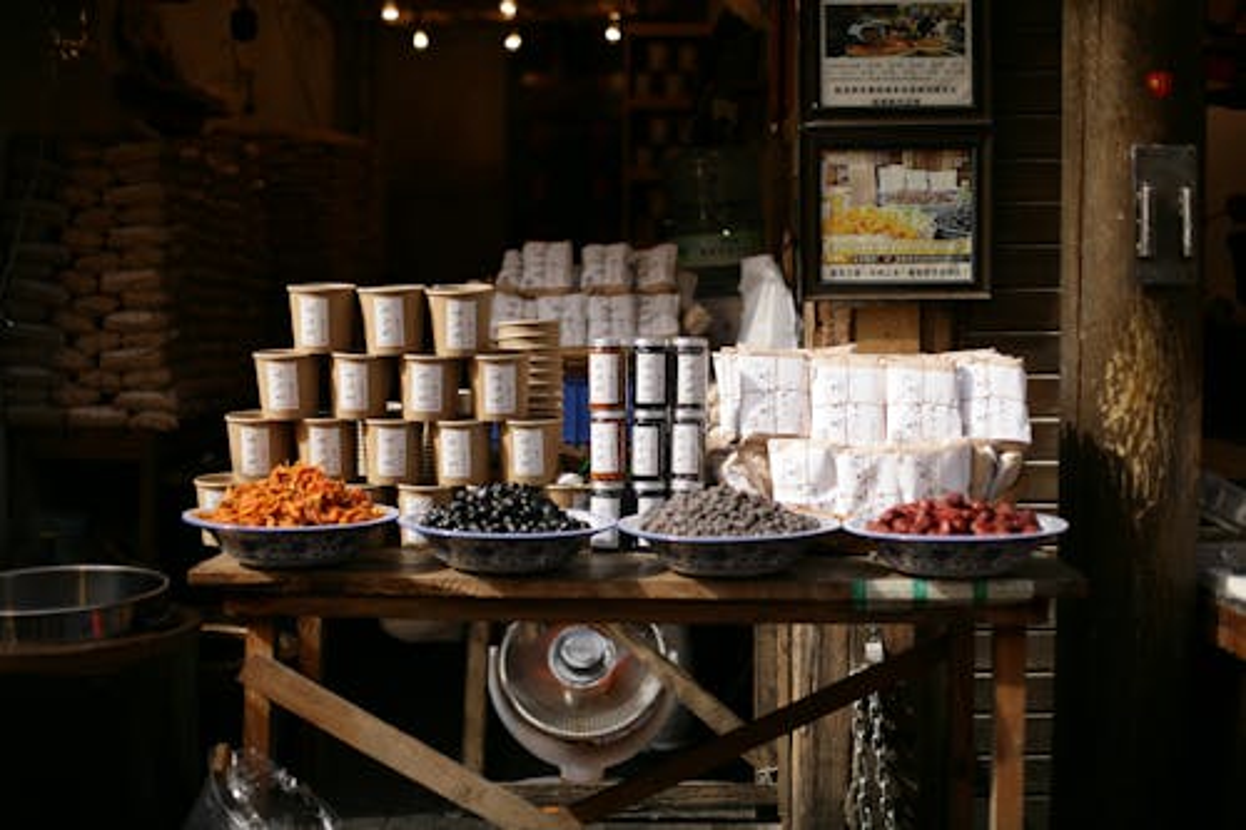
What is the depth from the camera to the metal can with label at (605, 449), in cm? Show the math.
Opposite edges: (608, 409), (608, 481)
True size across the line of sight ≈ 21.0 cm
Apparent size = 481 - 409 = 72 px
Focal length ≈ 1530 px
Distance from the camera = focal length · true size / apparent size = 1530 · 21.0 / 72 = 446.2 cm
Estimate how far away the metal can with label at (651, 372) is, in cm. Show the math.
Opposite edges: (648, 338), (648, 408)
True size across the line of sight ≈ 20.2 cm
Apparent size = 408 - 338 = 70 px
Distance from the camera = focal length · true size / apparent size = 1530 · 20.2 / 70 = 441.5 cm
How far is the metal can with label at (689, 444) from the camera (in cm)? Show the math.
Opposite edges: (687, 408), (687, 479)
True size across the line of sight ≈ 20.4 cm
Apparent size = 479 - 408 = 71 px
Distance from the camera = focal length · true size / apparent size = 1530 · 20.4 / 71 = 439.6 cm
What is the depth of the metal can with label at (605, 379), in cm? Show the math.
Opposite edges: (607, 339), (607, 408)
True size across the line of sight ≈ 20.1 cm
Apparent size = 408 - 339 = 69 px
Distance from the camera = focal length · true size / apparent size = 1530 · 20.1 / 69 = 445.7 cm
